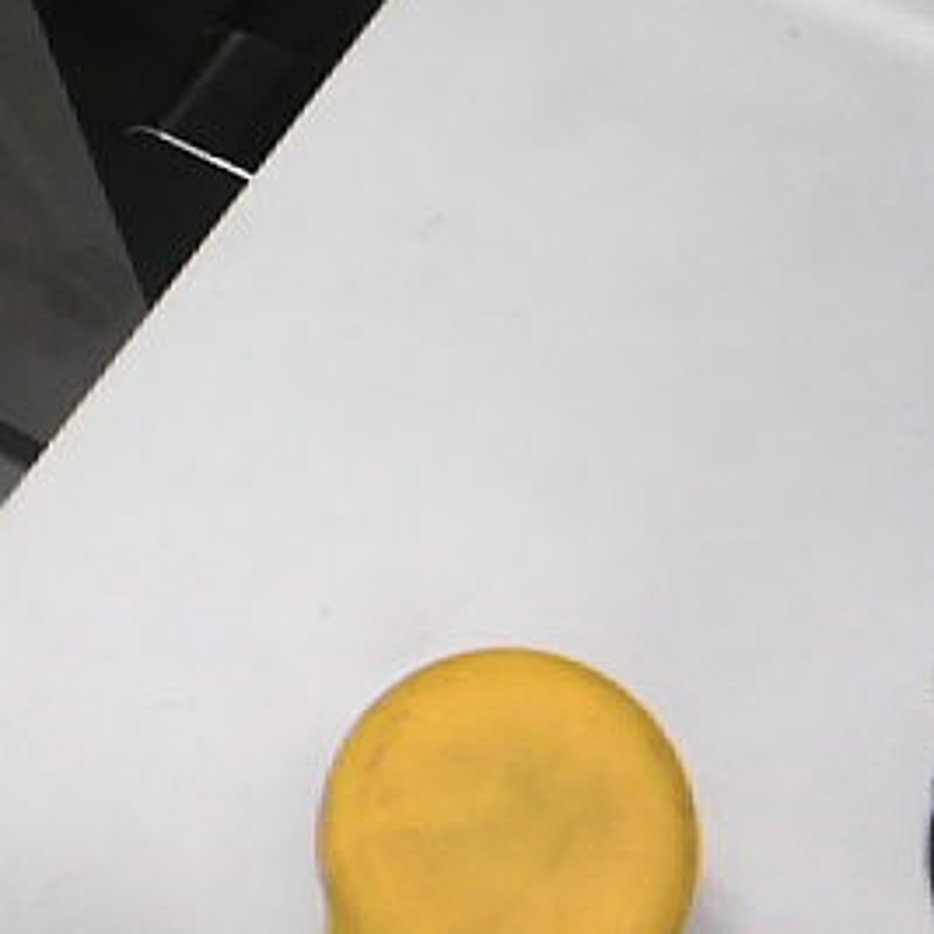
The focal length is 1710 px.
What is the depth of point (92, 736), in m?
0.253
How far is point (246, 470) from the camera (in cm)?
27.2
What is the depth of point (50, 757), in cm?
25.1
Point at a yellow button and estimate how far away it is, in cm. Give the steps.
Pixel: (508, 827)
Edges: (320, 844), (697, 844)
Size in the image = 697 − 320 = 377 px
Real size ≈ 3.7 cm
Distance = focal length × real size ÷ size in the image = 1710 × 3.7 ÷ 377 = 16.8 cm
